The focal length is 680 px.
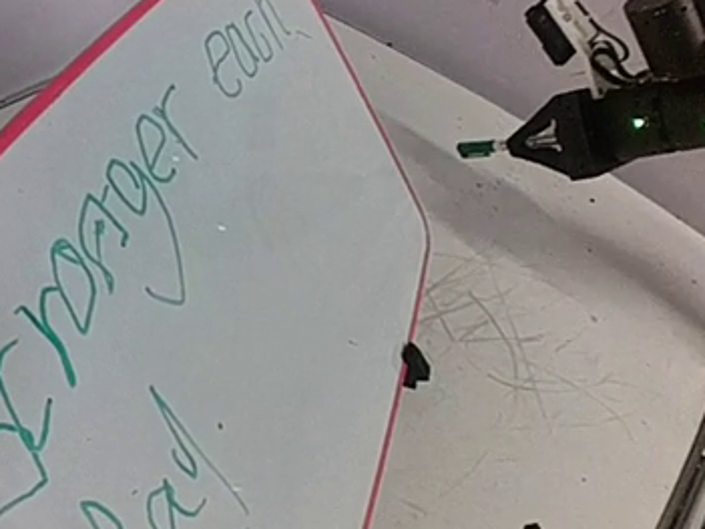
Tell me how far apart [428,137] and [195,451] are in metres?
0.522

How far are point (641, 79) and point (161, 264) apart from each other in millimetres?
373

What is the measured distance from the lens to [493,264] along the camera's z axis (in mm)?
600

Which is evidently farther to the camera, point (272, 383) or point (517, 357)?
point (517, 357)

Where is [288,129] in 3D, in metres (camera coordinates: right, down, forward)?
(-0.036, -0.076, 0.378)

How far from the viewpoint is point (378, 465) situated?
40.8cm

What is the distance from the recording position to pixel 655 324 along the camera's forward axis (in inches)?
23.15

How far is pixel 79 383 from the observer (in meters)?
0.213

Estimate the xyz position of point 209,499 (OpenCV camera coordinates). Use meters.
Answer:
(-0.056, 0.097, 0.264)

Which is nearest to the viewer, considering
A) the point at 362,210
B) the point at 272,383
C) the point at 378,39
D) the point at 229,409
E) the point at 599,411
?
the point at 229,409

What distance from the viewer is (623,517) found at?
448mm

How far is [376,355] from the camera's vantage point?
43.1 centimetres

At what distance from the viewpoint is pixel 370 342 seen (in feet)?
1.389

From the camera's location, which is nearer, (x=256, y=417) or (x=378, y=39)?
(x=256, y=417)

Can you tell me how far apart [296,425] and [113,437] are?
124 millimetres

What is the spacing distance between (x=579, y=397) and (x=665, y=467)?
0.300 ft

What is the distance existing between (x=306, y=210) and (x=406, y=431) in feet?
0.595

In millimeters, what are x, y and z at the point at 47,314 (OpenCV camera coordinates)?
(-99, 17, 206)

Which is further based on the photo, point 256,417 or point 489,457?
point 489,457

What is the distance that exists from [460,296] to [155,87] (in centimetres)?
35.3

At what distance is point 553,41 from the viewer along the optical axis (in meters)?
0.502

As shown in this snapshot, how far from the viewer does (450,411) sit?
0.485m

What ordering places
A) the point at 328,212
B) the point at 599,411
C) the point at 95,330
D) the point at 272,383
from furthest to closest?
1. the point at 599,411
2. the point at 328,212
3. the point at 272,383
4. the point at 95,330
